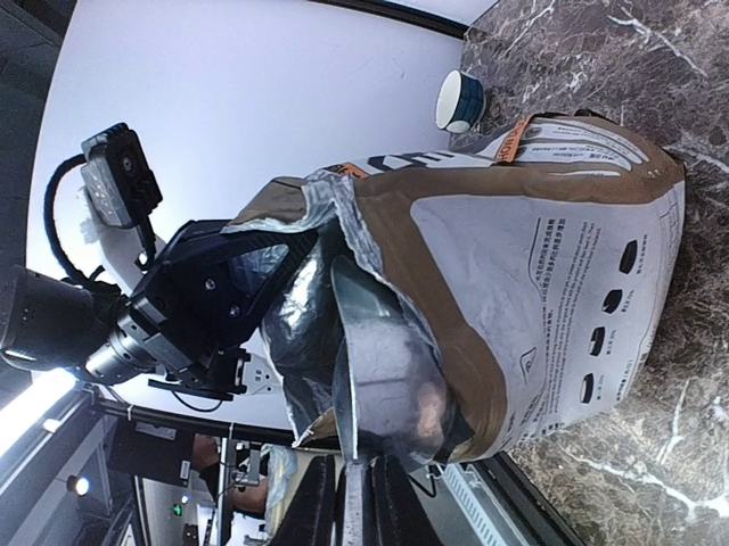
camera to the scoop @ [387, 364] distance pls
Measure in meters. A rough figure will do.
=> About 0.10 meters.
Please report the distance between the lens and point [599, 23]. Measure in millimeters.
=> About 326 millimeters.
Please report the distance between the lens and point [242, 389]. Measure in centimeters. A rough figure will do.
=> About 53 centimeters.
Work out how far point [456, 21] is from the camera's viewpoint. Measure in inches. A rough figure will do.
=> About 29 inches.
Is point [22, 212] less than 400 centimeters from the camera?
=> Yes.
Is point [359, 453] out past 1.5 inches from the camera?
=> Yes.
